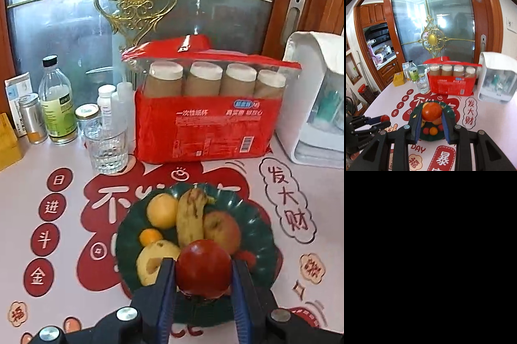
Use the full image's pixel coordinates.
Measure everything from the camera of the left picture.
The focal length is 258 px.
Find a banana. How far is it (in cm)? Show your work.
Location: (192, 215)
Opposite edges: (176, 216), (203, 219)
Size in the image = √((203 − 176)² + (219 − 216)²) = 27 px
True size ≈ 3.6 cm
Distance from the camera = focal length × true size ÷ size in the image = 258 × 3.6 ÷ 27 = 34.4 cm
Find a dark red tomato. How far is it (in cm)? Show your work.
Location: (202, 269)
Opposite edges: (176, 269), (231, 269)
Size in the image = 231 − 176 = 55 px
True size ≈ 2.5 cm
Distance from the camera = focal length × true size ÷ size in the image = 258 × 2.5 ÷ 55 = 11.7 cm
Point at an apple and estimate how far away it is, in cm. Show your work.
Location: (222, 229)
Opposite edges: (204, 217), (240, 242)
Size in the image = √((240 − 204)² + (242 − 217)²) = 44 px
True size ≈ 6.2 cm
Distance from the camera = focal length × true size ÷ size in the image = 258 × 6.2 ÷ 44 = 36.4 cm
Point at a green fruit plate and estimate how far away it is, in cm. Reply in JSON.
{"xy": [263, 235], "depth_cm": 39.6}
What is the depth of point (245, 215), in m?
0.420
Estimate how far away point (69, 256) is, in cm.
35.1
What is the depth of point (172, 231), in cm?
39.5
